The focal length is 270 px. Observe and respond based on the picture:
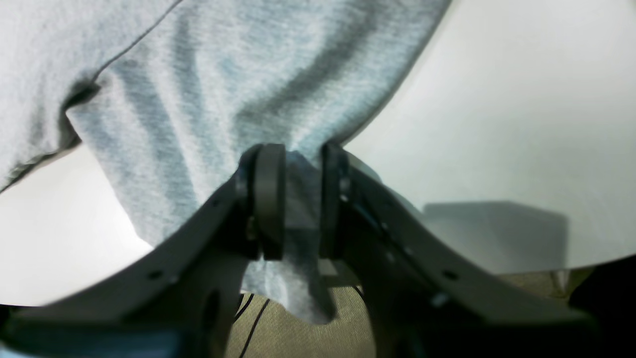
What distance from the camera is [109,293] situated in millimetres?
51

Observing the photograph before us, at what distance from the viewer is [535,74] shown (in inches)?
3.64

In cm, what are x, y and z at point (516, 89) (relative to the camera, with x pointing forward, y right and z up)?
(9.5, 7.0, 3.2)

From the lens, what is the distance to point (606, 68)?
8.6 centimetres

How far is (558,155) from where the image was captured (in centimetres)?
9.3

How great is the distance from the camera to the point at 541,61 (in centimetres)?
9.2

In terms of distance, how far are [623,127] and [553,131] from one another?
0.063 ft

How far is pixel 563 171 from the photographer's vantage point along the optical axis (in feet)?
0.309

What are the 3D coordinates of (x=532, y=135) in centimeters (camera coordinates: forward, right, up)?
(9.5, 7.5, 1.5)

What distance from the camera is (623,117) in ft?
0.282

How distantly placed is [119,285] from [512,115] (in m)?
0.124

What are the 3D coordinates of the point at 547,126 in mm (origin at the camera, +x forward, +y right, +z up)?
(93, 79, 18)

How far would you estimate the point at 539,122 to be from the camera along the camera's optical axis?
0.094 metres

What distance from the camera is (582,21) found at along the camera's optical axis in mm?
87
